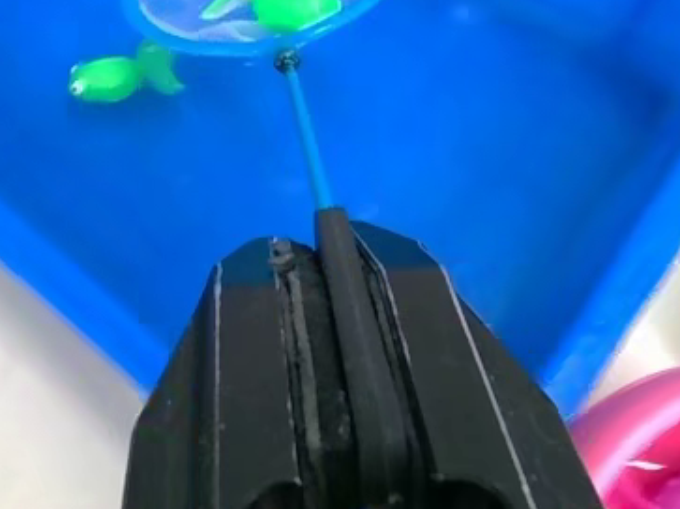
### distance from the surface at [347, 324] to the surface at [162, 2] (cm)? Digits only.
15.1

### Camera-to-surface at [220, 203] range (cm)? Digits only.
22.7

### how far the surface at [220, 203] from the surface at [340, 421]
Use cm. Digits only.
17.1

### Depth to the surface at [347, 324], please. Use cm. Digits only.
6.9

